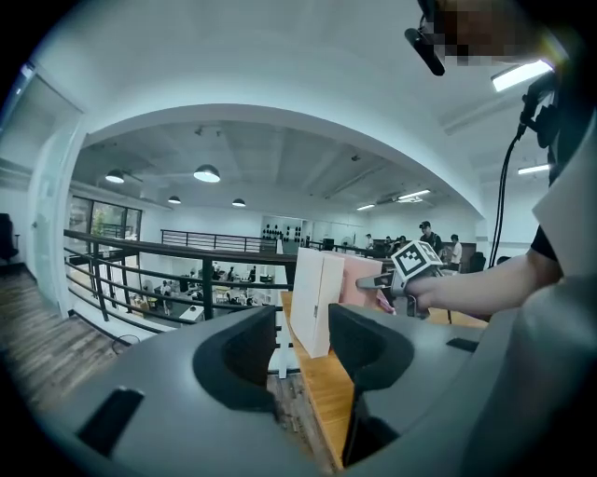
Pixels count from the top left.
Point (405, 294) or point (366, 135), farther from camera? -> point (366, 135)
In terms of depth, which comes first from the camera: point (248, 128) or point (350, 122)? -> point (350, 122)
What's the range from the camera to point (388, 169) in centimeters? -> 345.5
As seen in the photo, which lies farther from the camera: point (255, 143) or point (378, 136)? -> point (255, 143)
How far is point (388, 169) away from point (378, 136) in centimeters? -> 314.2
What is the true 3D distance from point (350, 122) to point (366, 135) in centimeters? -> 19.0
